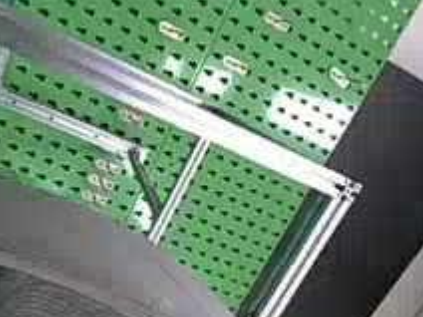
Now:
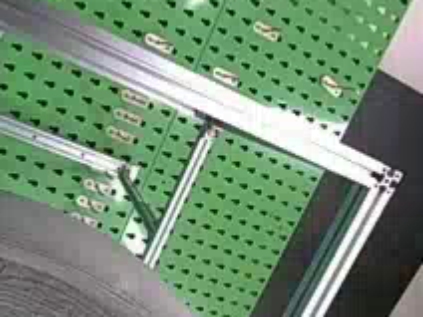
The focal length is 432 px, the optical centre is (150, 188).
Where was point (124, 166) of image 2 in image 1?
[134, 148]
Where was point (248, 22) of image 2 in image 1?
[260, 13]
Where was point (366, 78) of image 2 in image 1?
[374, 70]
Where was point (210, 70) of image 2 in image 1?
[220, 58]
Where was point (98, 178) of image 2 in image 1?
[110, 158]
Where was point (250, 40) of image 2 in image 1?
[261, 30]
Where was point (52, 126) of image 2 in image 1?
[68, 108]
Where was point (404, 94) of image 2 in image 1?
[412, 86]
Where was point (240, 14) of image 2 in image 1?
[252, 5]
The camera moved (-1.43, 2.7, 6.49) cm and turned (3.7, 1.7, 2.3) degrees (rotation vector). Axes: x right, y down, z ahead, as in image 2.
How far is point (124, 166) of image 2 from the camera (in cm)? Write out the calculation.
Same point in image 1: (134, 148)
Lens distortion: small
Corrected for the turn = (134, 148) rotated by (-3.7, -1.7, -2.3) degrees = (120, 177)
Disparity in y = 177 − 166 = 11 px
Pixels from centre = 177 − 188 = -11 px
Depth = (focal length × move down − pixels from centre × move ahead) / disparity = (432 × 2.7 − (-11) × 6.49) / 11 = (1166.4 − (-71.39)) / 11 = 1237.79 / 11 = 112.5 cm
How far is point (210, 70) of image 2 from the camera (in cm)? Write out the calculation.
Same point in image 1: (220, 58)
Lens distortion: small
Corrected for the turn = (220, 58) rotated by (-3.7, -1.7, -2.3) degrees = (201, 86)
Disparity in y = 86 − 70 = 16 px
Pixels from centre = 86 − 188 = -102 px
Depth = (focal length × move down − pixels from centre × move ahead) / disparity = (432 × 2.7 − (-102) × 6.49) / 16 = (1166.4 − (-661.98)) / 16 = 1828.38 / 16 = 114.3 cm
